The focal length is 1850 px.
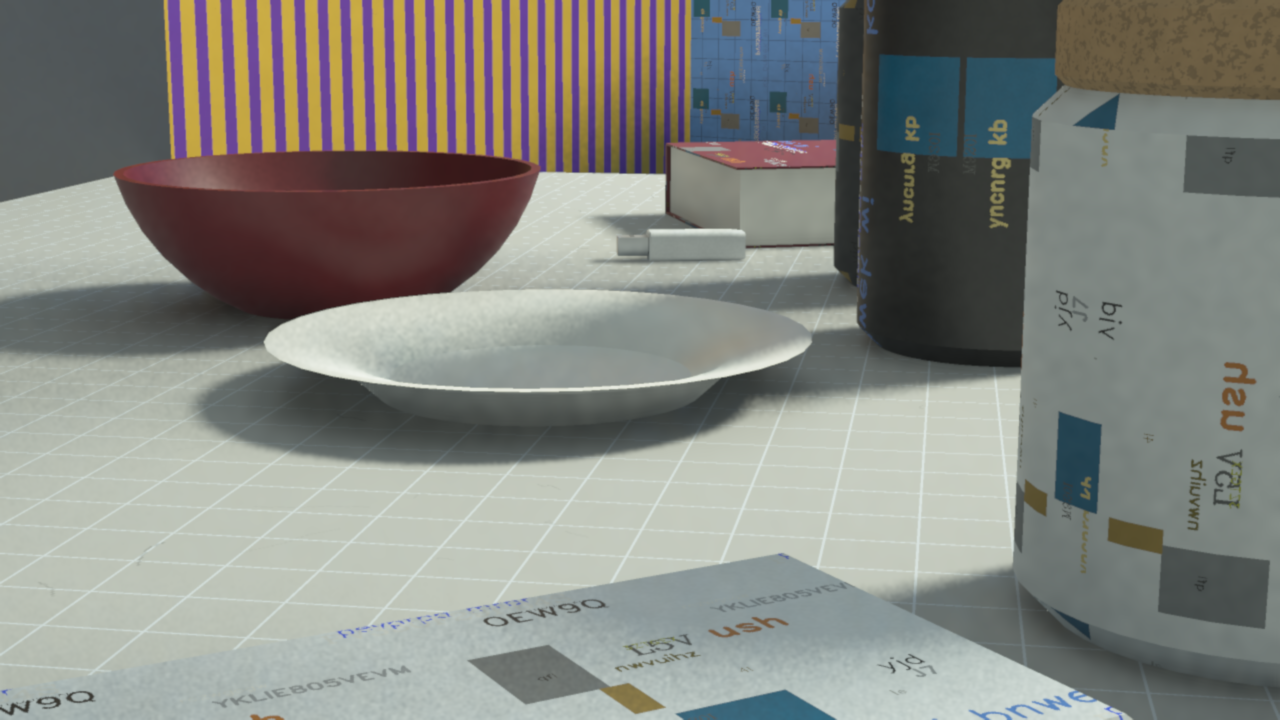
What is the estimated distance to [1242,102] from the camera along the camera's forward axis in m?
0.268

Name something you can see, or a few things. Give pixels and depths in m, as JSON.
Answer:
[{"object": "bowl", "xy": [327, 230], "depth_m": 0.550}]

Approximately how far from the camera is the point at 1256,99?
0.878 ft

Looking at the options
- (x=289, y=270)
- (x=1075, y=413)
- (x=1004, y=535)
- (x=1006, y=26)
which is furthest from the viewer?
(x=289, y=270)

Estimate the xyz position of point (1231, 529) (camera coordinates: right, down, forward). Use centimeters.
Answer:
(8.8, 2.5, 27.5)

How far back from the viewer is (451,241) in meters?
0.572

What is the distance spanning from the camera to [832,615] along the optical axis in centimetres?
24.1

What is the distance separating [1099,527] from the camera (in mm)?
289

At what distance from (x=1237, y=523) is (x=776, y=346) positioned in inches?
8.40

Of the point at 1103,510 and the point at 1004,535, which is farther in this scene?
the point at 1004,535

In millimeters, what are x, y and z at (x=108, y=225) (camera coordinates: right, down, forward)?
(-234, -59, 818)

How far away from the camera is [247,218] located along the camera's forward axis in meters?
0.548

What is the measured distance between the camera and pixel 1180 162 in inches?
10.64

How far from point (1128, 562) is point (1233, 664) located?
21 millimetres

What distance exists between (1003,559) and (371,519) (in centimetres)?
12.4

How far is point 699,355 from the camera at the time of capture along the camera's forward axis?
19.74 inches

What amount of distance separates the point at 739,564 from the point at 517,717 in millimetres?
62

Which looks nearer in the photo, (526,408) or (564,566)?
(564,566)
